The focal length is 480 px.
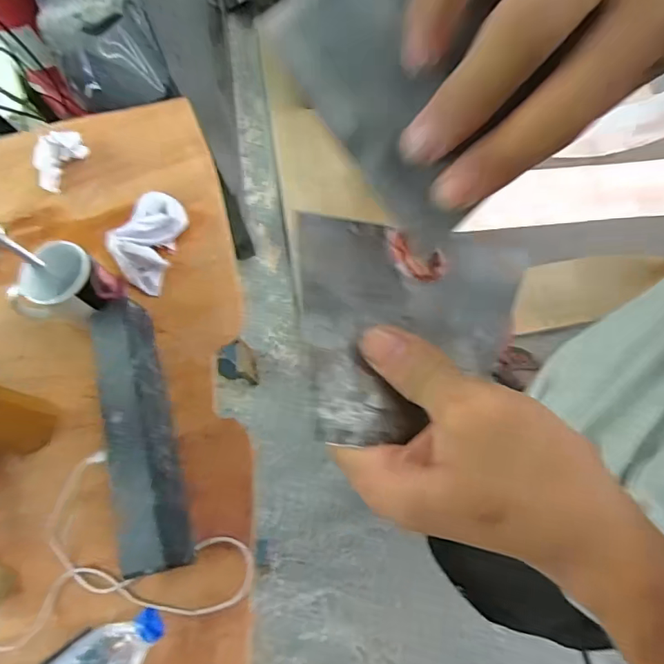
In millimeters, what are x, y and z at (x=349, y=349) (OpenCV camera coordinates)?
(8, 8, 213)

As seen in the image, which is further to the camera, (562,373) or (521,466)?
(562,373)

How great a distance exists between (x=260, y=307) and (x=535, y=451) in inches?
49.34

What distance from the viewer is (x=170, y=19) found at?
1.210 meters

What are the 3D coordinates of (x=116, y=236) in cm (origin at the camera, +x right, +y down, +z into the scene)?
(-29.1, -12.9, 64.9)

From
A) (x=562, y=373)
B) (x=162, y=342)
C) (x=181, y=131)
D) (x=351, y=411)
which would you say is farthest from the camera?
(x=181, y=131)

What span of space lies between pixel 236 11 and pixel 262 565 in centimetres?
191.2

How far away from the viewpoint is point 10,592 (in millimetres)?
527

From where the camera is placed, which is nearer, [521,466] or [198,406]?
[521,466]

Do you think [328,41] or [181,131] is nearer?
[328,41]

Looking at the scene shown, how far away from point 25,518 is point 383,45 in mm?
630

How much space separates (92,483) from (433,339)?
0.499 meters

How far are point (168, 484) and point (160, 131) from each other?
0.531m

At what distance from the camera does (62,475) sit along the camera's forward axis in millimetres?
581

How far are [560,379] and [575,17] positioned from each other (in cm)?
41.8

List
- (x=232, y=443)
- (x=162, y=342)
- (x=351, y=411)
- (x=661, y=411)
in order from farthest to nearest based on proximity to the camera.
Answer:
(x=162, y=342), (x=232, y=443), (x=661, y=411), (x=351, y=411)

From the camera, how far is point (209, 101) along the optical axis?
139.9cm

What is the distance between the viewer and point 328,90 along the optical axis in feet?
0.582

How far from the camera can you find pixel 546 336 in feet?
4.169

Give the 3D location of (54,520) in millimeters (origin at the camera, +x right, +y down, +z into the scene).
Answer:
(-314, 214, 547)

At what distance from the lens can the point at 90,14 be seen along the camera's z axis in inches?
35.51

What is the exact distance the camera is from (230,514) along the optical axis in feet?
1.756

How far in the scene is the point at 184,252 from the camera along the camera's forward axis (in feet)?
2.175
